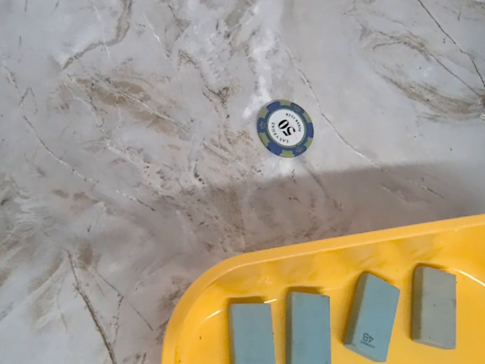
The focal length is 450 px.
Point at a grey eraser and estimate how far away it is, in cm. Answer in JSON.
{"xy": [433, 283], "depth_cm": 28.2}
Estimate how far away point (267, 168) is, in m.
0.302
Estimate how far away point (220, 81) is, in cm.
31.4
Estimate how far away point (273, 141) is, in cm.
30.5
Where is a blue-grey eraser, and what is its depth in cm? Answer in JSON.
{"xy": [370, 330], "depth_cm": 26.6}
